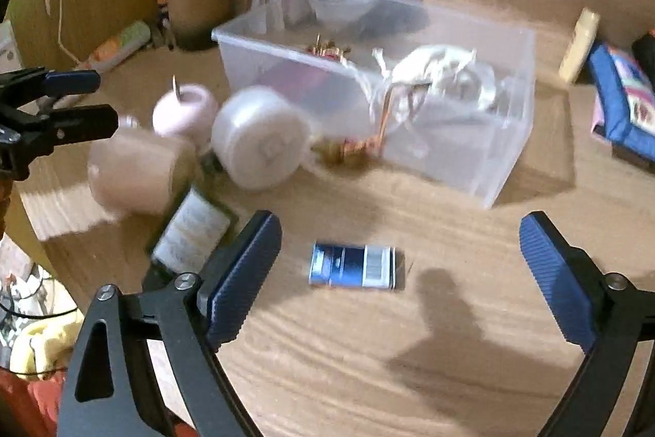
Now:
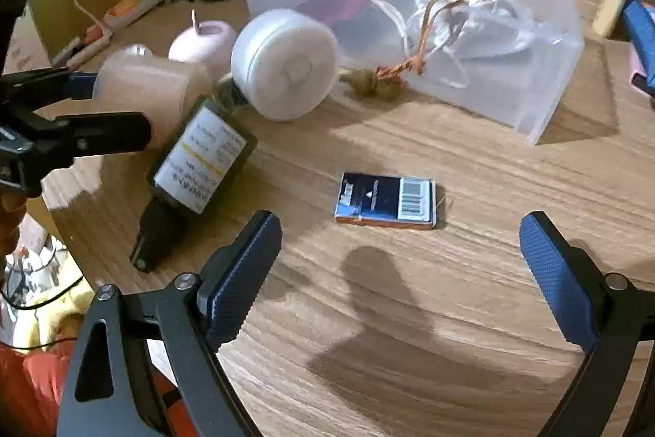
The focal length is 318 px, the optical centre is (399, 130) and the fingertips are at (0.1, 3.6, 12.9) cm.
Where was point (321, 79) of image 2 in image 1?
[293, 154]
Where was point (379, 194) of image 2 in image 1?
[346, 260]
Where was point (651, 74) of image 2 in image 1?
[610, 128]
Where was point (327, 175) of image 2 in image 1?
[301, 242]
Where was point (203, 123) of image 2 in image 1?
[193, 208]
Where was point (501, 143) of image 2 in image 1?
[457, 208]
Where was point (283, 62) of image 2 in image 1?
[260, 142]
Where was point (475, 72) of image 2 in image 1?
[436, 140]
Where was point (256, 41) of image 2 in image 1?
[235, 122]
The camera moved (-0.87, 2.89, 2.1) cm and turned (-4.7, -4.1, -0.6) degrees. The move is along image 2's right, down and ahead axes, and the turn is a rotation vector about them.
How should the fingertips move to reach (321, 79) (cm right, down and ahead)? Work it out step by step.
In image 1: (293, 154)
Lens distortion: small
Corrected for the turn = (293, 154) rotated by (4.7, 4.1, 0.6) degrees = (318, 127)
Disparity in y = 127 - 79 = 48 px
Pixels from centre = 127 - 130 = -3 px
Depth = (focal length × move down - pixels from centre × move ahead) / disparity = (318 × 2.89 - (-3) × 2.1) / 48 = (919.02 - (-6.3)) / 48 = 925.32 / 48 = 19.3 cm
Right of the camera ≈ -4.9 cm
Down from the camera ≈ -3.1 cm
Offset = (right, down, depth) - fingertips = (-4.9, -3.1, 19.3) - (0.1, 3.6, 12.9) = (-5.0, -6.7, 6.4) cm
Between the fingers? no
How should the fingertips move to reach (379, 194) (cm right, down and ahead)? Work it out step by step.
In image 1: (346, 260)
Lens distortion: too large to triangulate
Depth by eye ≈ 15.5 cm
Right of the camera = (x - centre x) × depth / focal length = (379 - 399) × 15.5 / 318 = -1.0 cm
Down from the camera = (y - centre y) × depth / focal length = (194 - 130) × 15.5 / 318 = 3.1 cm
Offset = (right, down, depth) - fingertips = (-1.0, 3.1, 15.5) - (0.1, 3.6, 12.9) = (-1.1, -0.5, 2.6) cm
Between the fingers? no
